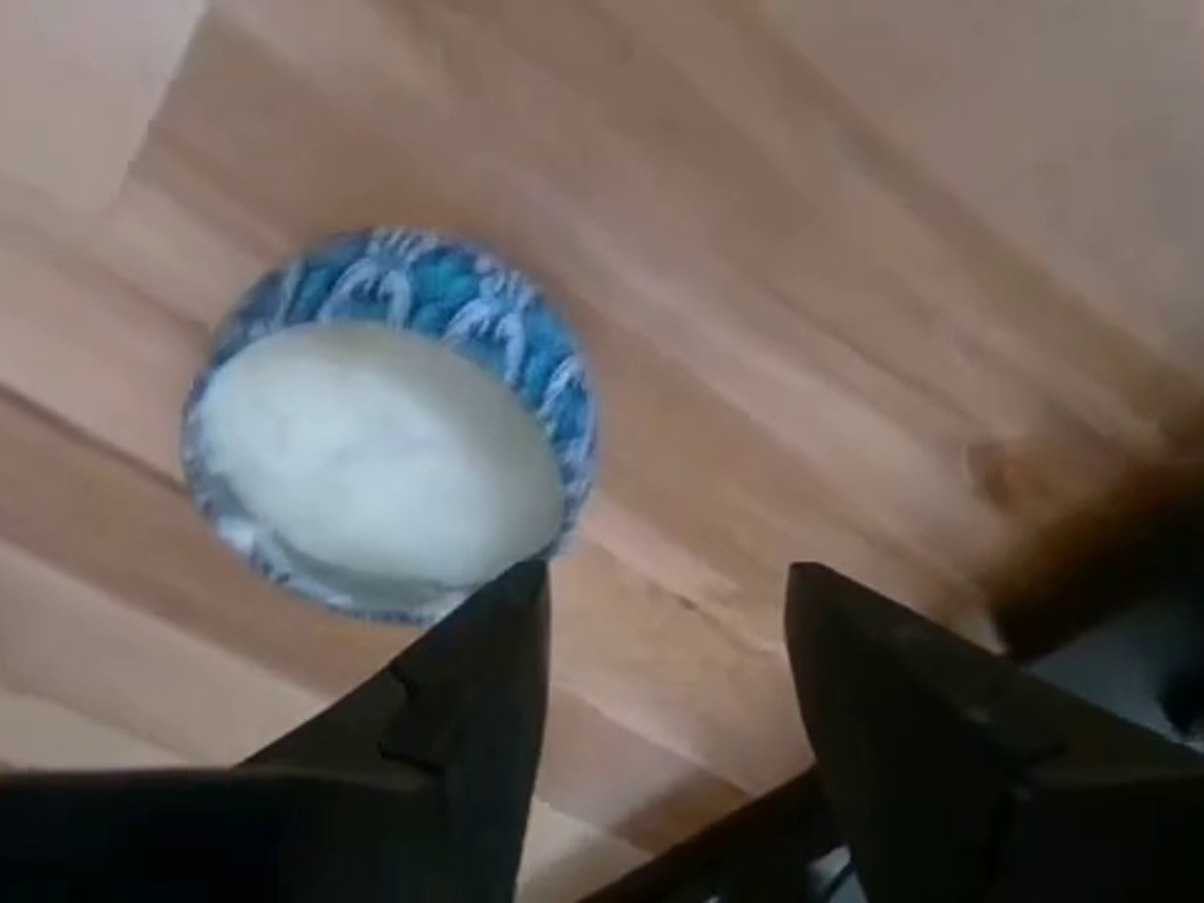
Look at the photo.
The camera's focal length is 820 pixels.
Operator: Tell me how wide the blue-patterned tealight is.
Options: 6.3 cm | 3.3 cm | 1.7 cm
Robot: 6.3 cm
